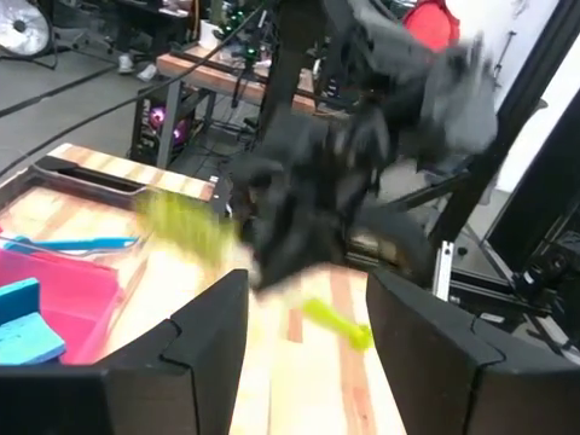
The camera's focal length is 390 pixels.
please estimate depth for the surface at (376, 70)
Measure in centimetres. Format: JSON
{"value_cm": 33}
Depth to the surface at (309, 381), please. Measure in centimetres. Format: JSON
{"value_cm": 48}
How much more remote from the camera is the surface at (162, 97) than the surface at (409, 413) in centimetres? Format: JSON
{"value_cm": 221}
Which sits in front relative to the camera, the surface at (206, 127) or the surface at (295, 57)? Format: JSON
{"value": "surface at (295, 57)"}
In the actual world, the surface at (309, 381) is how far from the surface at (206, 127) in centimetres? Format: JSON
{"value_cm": 253}
